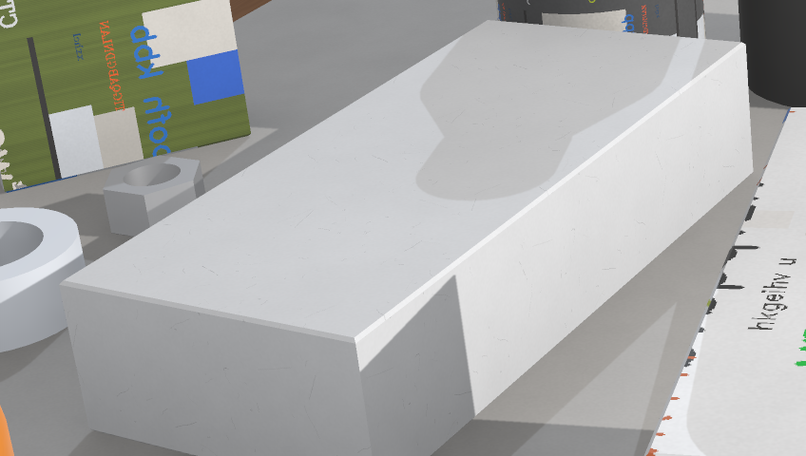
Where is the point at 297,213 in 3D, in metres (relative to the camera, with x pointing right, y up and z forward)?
(-0.024, 0.003, 0.473)

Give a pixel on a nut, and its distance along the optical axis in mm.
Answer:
(150, 192), 564 mm

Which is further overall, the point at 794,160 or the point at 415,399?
the point at 415,399

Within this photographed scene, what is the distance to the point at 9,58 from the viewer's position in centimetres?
60.0

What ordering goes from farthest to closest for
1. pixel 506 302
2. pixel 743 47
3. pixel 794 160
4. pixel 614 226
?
pixel 743 47 → pixel 614 226 → pixel 506 302 → pixel 794 160

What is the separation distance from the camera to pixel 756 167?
1.846ft

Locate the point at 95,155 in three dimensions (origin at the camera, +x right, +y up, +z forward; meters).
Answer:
(-0.093, 0.022, 0.619)

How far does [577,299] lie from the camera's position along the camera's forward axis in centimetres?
48.4

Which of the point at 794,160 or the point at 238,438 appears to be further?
the point at 238,438

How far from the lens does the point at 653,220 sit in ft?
1.68

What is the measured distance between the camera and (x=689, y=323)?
0.48m

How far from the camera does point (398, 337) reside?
0.42 meters

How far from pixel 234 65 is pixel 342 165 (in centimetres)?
13.7

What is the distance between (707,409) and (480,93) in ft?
0.81

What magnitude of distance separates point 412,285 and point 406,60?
0.26 metres

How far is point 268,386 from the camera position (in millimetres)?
429

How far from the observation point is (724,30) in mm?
670

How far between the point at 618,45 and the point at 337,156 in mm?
95
